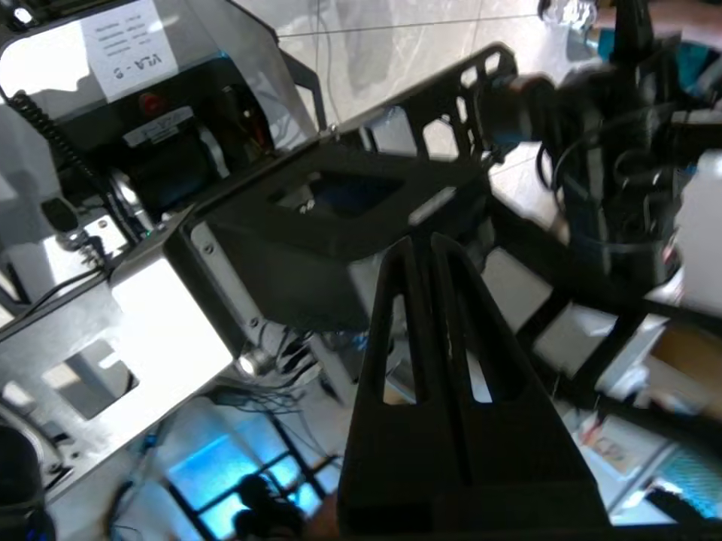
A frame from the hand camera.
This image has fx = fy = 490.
Prompt: I'm checking: the spot at x=159, y=104 further than 30 centimetres from the camera? Yes or no?
Response: Yes

Prompt: Between the spot at x=97, y=338 and the spot at x=332, y=29, which is at greater depth?
Response: spot at x=332, y=29

Prompt: Give me the range from the camera to the spot at x=64, y=90. Report lengths in centimetres. Just the number.
Response: 59.3

Prompt: Depth to the spot at x=196, y=345, please. Report lengths in centimetres. Just the number.
Response: 47.7

Prompt: What's the depth of the spot at x=672, y=174 in this frame (centimetres)? Just the number.
Response: 49.8

Prompt: Q: distance between the spot at x=672, y=174 and the spot at x=332, y=29 (centimetres)? Just the number.
Response: 83.8

Prompt: How far does the camera sit from the spot at x=711, y=99 (centimetres)? Just the number.
Response: 44.0

